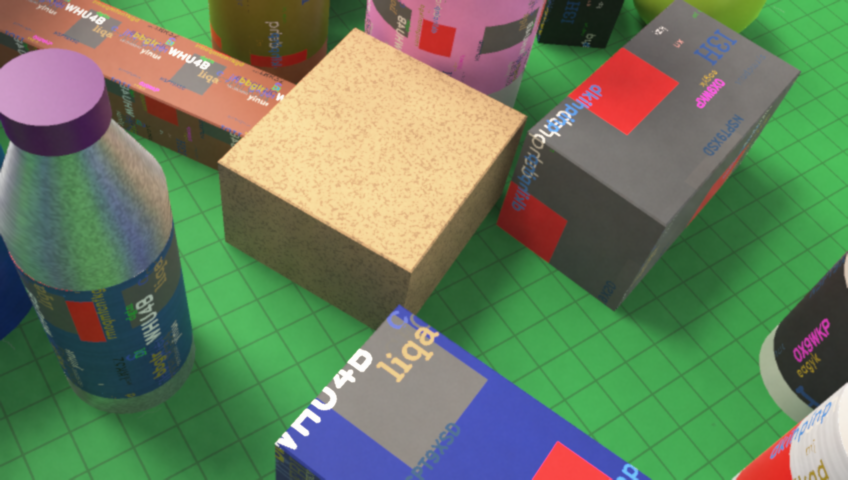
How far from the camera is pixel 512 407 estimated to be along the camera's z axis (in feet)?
1.033

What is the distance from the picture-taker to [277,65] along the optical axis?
0.467 m

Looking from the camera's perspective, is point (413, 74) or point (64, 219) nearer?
point (64, 219)

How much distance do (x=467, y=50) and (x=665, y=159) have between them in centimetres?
10.5

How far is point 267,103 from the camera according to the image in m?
0.424

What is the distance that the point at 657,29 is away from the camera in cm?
43.9

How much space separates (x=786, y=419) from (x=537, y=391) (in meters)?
0.117

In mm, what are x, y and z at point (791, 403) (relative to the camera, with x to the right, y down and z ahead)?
(168, 75, 399)

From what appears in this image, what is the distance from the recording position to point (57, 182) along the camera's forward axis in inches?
10.06

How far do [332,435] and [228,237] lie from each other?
14.5 centimetres

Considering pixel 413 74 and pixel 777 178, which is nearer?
pixel 413 74

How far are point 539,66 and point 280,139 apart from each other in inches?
7.84

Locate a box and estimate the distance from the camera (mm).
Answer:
[641, 149], 389 mm

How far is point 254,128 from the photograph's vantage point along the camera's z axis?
0.382 meters

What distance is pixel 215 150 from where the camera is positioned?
16.86 inches

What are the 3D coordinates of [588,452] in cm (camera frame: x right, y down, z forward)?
(5.8, 7.5, 30.9)

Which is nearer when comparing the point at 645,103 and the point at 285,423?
the point at 285,423

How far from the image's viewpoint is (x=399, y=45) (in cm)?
42.2
